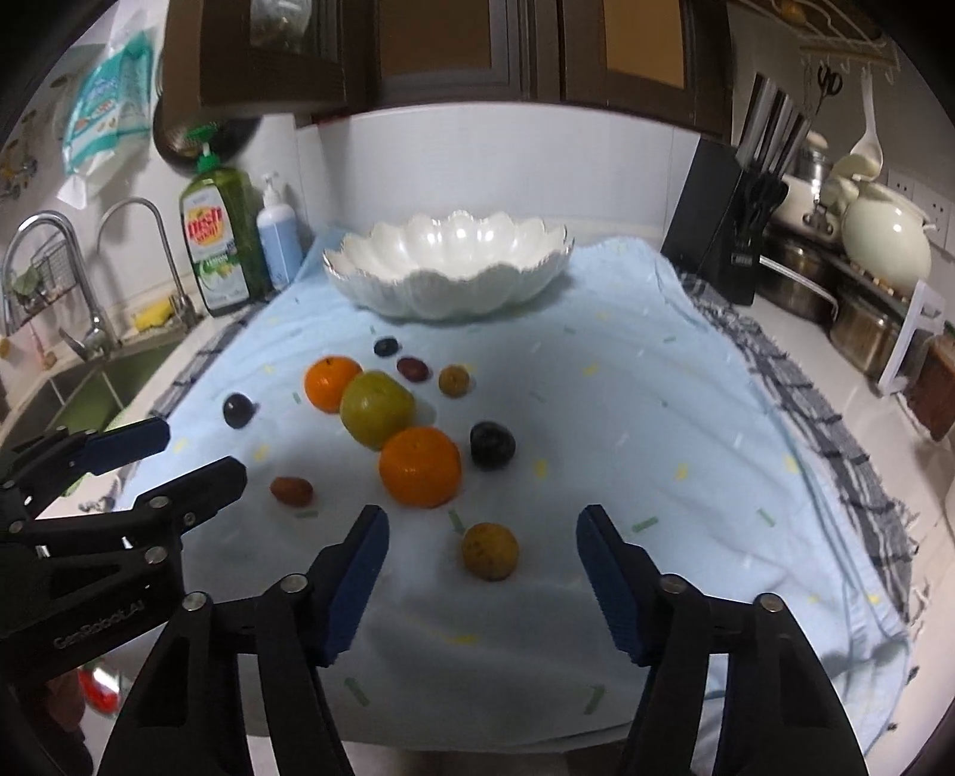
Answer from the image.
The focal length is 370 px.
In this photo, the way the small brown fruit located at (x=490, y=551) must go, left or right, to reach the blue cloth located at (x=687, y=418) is right.
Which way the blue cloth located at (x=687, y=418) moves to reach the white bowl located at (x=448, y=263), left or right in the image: left.
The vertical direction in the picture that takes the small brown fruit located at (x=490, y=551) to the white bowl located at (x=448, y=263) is up.
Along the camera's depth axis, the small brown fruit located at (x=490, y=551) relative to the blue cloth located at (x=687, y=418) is closer.
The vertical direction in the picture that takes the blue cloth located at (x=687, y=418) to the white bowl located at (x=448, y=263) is up.
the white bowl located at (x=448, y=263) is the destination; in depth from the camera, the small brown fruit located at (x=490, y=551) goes farther
